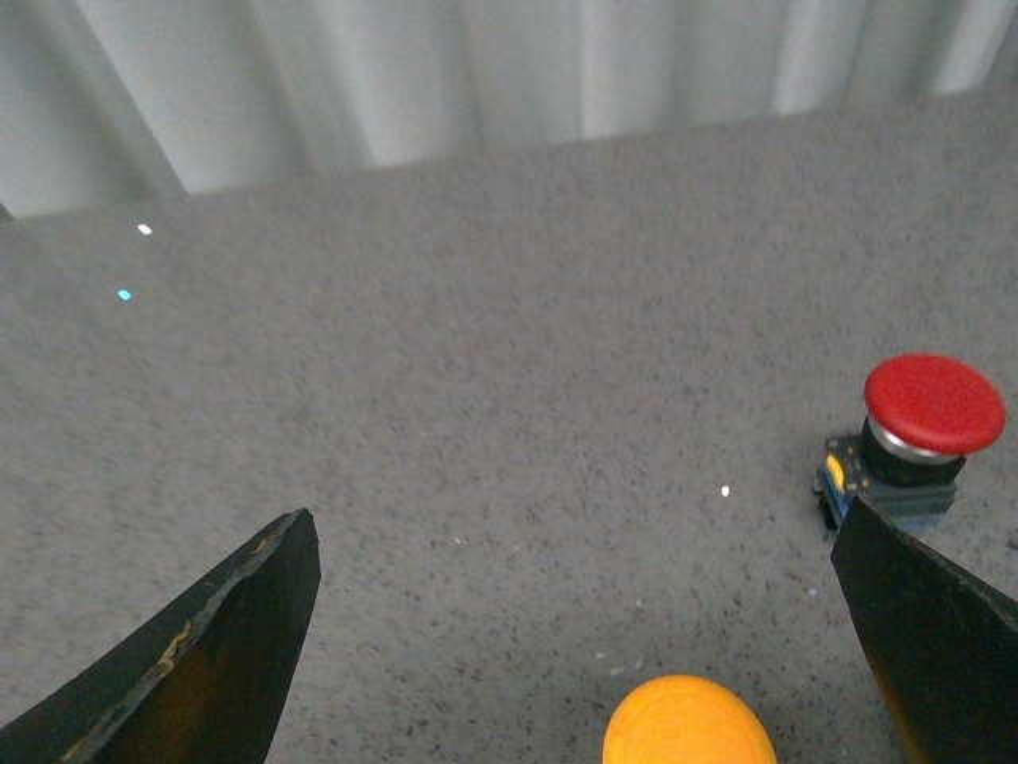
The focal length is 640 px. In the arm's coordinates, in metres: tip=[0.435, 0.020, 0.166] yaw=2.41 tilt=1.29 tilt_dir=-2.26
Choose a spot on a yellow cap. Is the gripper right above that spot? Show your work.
Yellow cap: at (684, 720)
Going straight down, the gripper lands at: (589, 761)
Gap right in the picture ~ 0.023 m
Gap up in the picture ~ -0.009 m, ignoring height (the point only appears above the landing spot because of the viewpoint)
Picture right, in the arm's axes = (cos(yaw), sin(yaw)) = (cos(2.41), sin(2.41)) = (-0.744, 0.668)
Picture up, in the arm's axes = (-sin(yaw), cos(yaw)) = (-0.668, -0.744)
Move = gap right * picture right + gap up * picture up = 0.023 * (-0.744, 0.668) + (-0.009) * (-0.668, -0.744) = (-0.011, 0.022) m
New position = tip + move = (0.435, 0.020) + (-0.011, 0.022) = (0.424, 0.042) m
Length of the move = sqrt((-0.011)**2 + 0.022**2) = 0.025 m
Lined up (within 0.02 m)? 0.025 >= 0.02, so no
